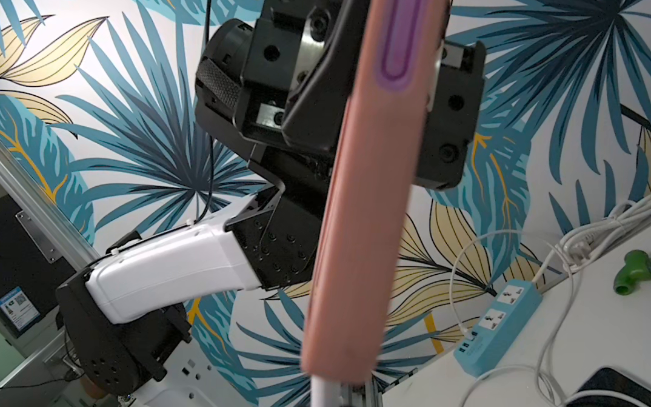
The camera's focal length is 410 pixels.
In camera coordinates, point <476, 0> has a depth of 60.9 cm.
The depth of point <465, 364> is 60.9 cm.
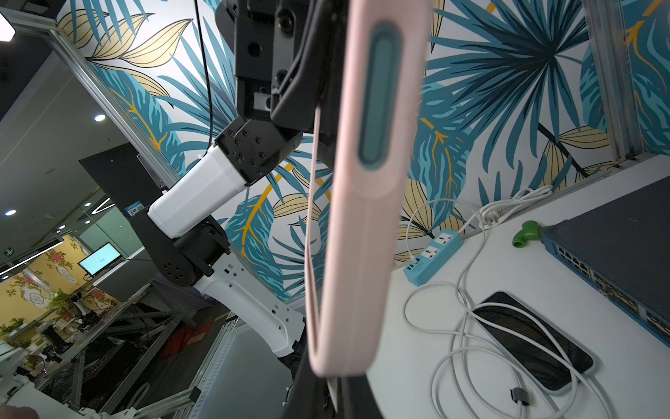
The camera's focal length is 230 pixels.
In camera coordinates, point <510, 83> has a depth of 52.2 cm.
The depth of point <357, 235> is 5.4 cm.
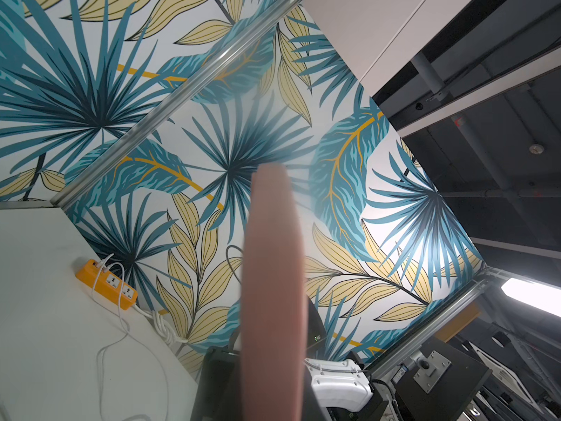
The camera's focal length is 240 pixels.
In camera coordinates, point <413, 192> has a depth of 76.6 cm.
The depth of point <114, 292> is 61.0 cm.
